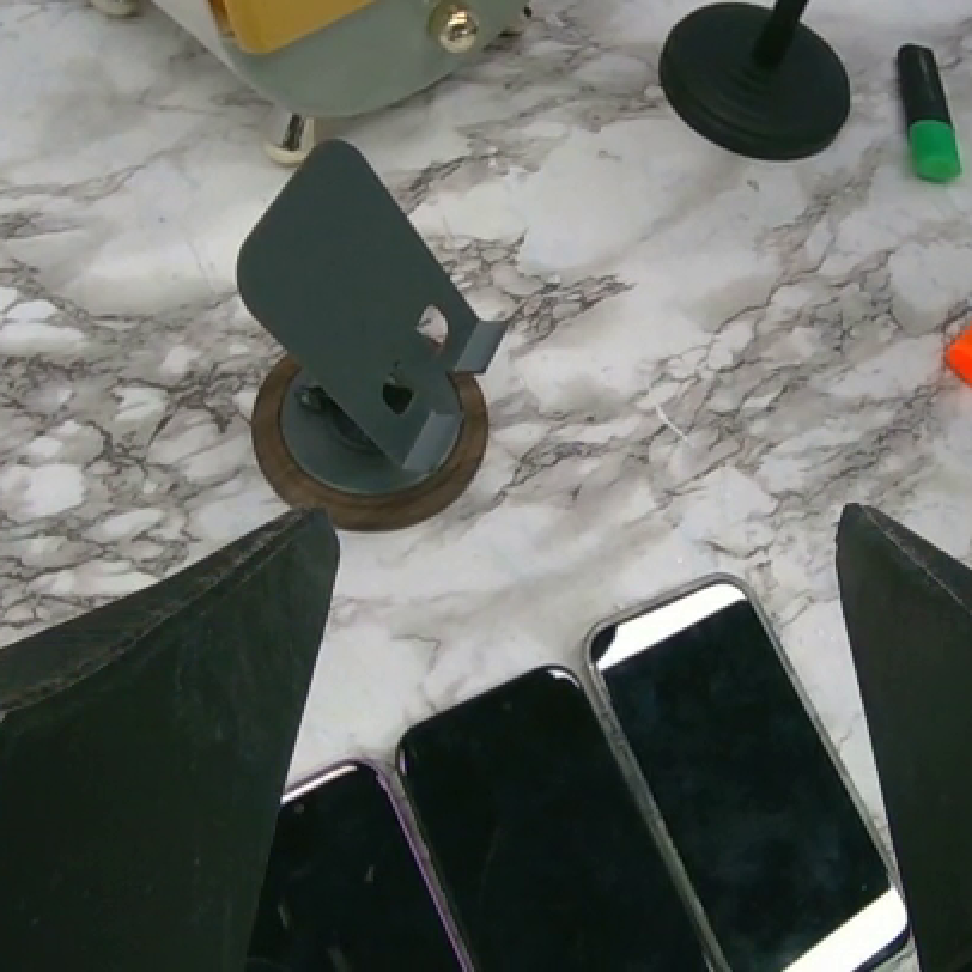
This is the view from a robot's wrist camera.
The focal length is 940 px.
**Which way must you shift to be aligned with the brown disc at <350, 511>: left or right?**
Left

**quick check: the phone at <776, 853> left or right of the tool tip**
Right

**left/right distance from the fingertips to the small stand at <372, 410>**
Left 7.8cm

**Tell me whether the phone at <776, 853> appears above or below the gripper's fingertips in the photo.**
Below

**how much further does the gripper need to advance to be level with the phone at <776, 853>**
1.1cm

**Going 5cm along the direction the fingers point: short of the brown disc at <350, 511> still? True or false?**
True

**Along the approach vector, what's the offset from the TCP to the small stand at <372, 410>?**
11.8cm

